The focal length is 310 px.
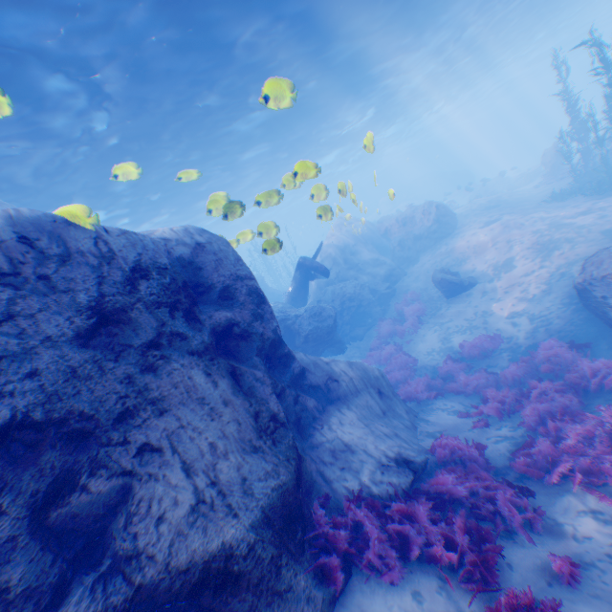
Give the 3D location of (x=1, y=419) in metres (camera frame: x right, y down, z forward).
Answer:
(-3.54, 1.32, 3.56)

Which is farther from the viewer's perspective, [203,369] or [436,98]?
[436,98]

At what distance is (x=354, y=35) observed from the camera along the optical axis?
1518 centimetres

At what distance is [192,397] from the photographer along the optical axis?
4652 mm

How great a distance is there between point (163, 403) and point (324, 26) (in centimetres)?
1656

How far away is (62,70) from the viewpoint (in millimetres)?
9352

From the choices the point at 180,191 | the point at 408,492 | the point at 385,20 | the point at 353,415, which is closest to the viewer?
the point at 408,492

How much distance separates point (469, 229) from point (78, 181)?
22.3 m

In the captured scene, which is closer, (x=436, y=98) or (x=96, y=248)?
(x=96, y=248)

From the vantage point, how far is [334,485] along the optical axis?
604 cm

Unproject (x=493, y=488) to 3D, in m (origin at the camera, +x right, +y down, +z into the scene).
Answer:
(3.48, 3.38, 5.67)

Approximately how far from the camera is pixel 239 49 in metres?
12.2

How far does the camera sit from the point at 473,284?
15.4 metres

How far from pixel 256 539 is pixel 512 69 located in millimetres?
56380

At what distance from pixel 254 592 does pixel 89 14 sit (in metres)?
13.3

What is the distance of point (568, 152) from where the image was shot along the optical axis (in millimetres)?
18609

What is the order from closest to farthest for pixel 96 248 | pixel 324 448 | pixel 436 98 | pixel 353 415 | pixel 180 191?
pixel 96 248, pixel 324 448, pixel 353 415, pixel 180 191, pixel 436 98

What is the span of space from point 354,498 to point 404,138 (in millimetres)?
55757

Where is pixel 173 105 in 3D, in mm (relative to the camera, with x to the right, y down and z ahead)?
(-5846, -8843, 13508)

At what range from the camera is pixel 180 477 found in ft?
13.4

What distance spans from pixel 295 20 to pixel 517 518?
16.9 metres

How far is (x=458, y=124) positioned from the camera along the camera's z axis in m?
66.0

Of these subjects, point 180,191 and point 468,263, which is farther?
point 180,191
